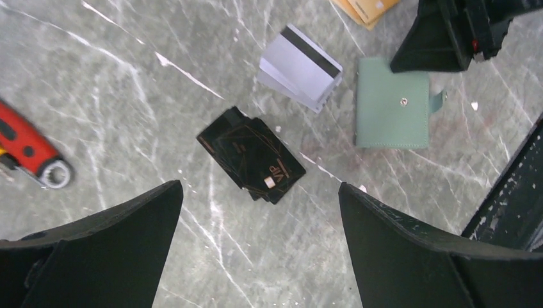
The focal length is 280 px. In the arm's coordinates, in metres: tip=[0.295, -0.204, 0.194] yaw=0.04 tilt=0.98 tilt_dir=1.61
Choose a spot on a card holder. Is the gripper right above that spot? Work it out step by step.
Card holder: at (391, 102)
Going straight down, the gripper lands at: (265, 184)
Error right in the image ≈ 0.144 m
Error up in the image ≈ 0.095 m
Image right, in the arm's axes = (cos(yaw), sin(yaw)) = (cos(0.04), sin(0.04)) = (0.999, 0.040)
Image up, in the arm's axes = (-sin(yaw), cos(yaw)) = (-0.040, 0.999)
Move = error right * image right + error up * image up = 0.144 * (0.999, 0.040) + 0.095 * (-0.040, 0.999) = (0.140, 0.101) m
Target = tip + move = (0.295, -0.204) + (0.140, 0.101) = (0.435, -0.103) m
Length of the move = sqrt(0.140^2 + 0.101^2) = 0.173 m
Lined up (within 0.02 m)? 0.173 >= 0.02, so no
